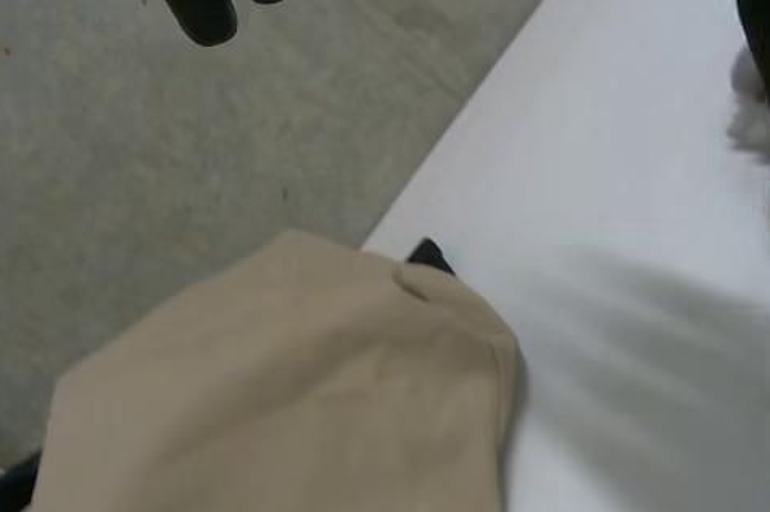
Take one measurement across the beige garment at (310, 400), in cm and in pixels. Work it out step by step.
True span ≈ 22.4 cm
Edge pixels: (53, 400), (511, 400)
Span in the image = 511 − 53 = 458 px
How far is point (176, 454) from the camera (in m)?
0.264
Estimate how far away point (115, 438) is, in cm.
27.4
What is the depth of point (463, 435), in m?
0.283
